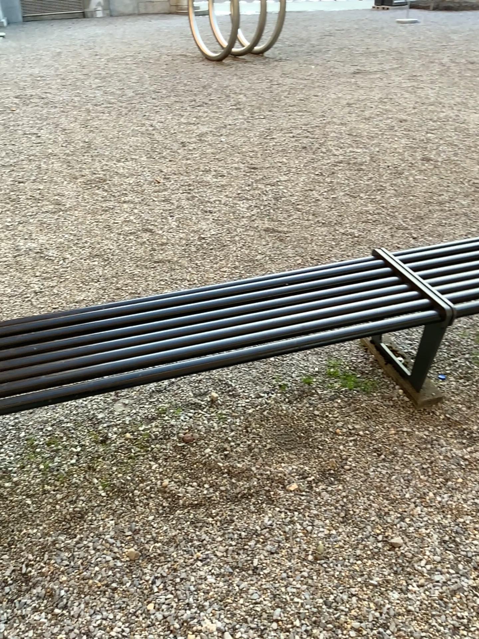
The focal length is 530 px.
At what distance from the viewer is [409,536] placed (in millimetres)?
1680

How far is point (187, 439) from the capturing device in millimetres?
2064

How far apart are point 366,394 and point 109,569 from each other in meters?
1.24

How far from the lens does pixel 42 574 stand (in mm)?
1616

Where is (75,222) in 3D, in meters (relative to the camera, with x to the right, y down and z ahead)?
(-1.21, -0.67, 3.91)

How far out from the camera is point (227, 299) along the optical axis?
81.1 inches

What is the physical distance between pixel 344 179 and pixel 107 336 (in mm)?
3211

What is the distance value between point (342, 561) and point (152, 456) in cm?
78

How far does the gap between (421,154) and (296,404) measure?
144 inches

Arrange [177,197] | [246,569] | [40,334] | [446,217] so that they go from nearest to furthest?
[246,569], [40,334], [446,217], [177,197]

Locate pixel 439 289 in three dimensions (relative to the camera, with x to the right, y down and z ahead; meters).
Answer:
(0.77, -0.09, 2.03)

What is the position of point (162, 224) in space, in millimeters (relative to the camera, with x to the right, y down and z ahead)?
(-555, -639, 3830)

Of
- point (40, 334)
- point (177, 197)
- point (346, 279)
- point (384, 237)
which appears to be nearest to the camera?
point (40, 334)

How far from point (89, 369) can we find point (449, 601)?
1.27 meters

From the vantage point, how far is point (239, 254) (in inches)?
134

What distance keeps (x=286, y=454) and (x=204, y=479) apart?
325mm

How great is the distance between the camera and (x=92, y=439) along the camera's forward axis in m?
2.09

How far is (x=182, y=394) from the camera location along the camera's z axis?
2277mm

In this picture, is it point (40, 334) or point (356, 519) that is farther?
point (40, 334)

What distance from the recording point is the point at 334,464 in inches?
76.5

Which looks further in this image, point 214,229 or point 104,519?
point 214,229

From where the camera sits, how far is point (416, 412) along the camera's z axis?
7.12 ft
